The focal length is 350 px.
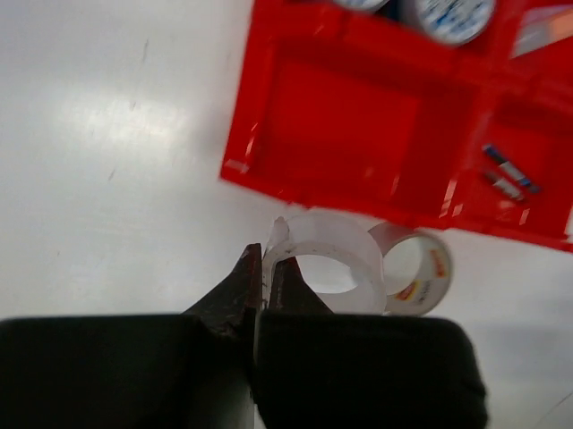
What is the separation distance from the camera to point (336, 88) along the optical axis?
0.306 m

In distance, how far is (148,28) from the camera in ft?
0.876

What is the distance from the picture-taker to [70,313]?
0.978 feet

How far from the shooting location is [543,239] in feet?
0.969

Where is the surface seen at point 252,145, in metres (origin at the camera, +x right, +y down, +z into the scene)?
(-0.026, -0.054, 0.261)

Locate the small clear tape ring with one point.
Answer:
(332,261)

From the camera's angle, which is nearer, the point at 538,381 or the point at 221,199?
the point at 221,199

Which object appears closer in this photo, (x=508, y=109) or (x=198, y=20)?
(x=198, y=20)

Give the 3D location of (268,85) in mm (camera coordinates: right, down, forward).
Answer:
(-14, -97, 258)

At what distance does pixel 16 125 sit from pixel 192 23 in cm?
15.4

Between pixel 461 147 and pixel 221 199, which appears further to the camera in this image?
pixel 221 199

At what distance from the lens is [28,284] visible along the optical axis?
0.286 metres

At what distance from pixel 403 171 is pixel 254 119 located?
0.152 metres

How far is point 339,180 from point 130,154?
0.592 ft

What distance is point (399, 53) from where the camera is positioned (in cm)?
23.6

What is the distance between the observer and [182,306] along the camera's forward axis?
1.042 ft

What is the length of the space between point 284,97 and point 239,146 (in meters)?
0.069

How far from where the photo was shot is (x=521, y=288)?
15.83 inches
